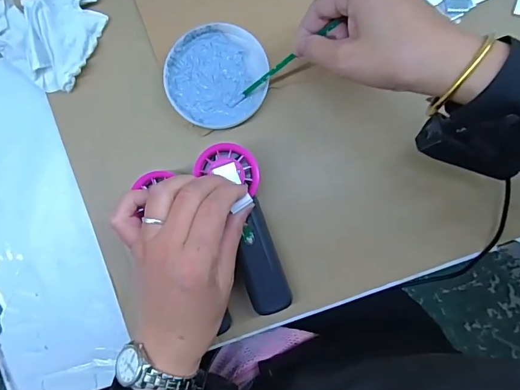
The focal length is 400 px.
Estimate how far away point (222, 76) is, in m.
0.387
